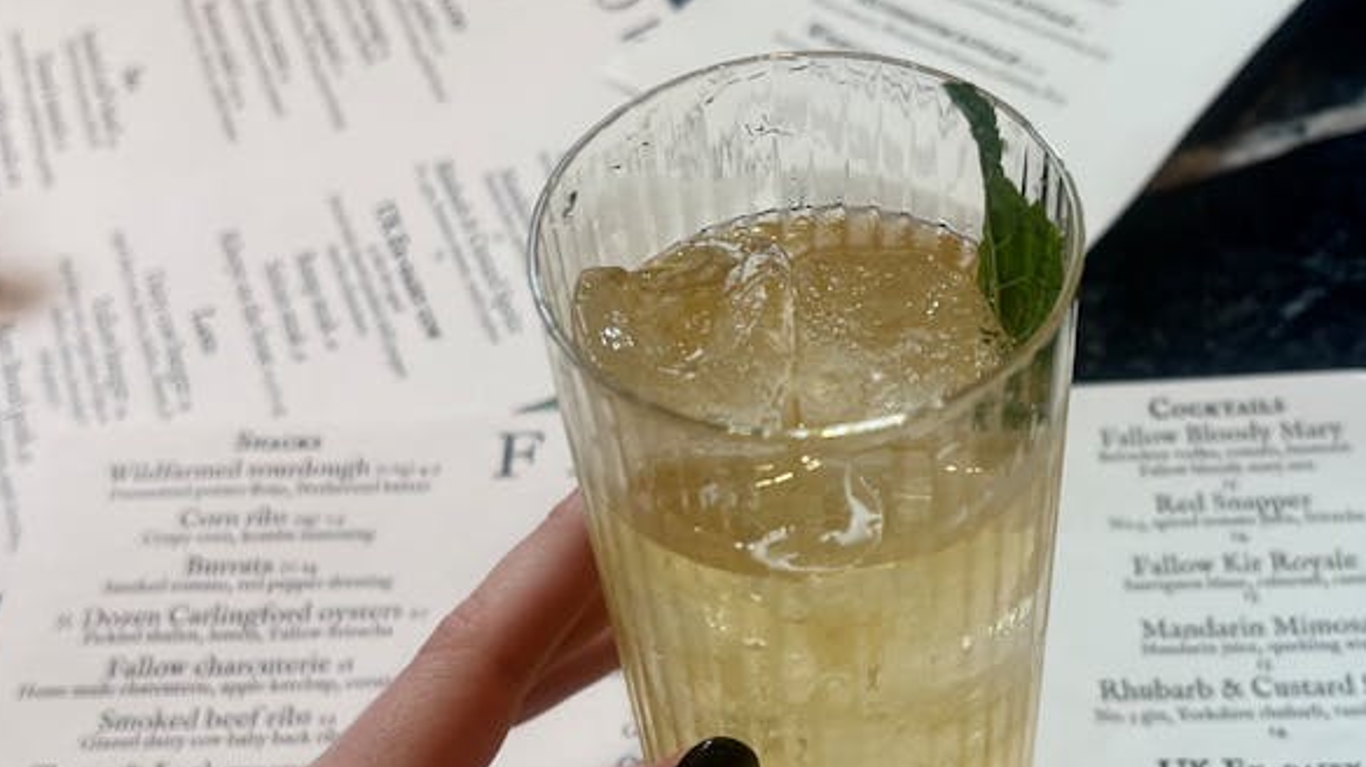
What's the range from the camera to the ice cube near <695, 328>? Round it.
37 centimetres.

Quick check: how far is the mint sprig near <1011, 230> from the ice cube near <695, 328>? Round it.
About 5 centimetres apart.

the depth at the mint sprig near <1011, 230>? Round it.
The camera is 35 centimetres from the mint sprig near <1011, 230>.

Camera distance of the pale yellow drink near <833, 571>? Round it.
About 35 centimetres.

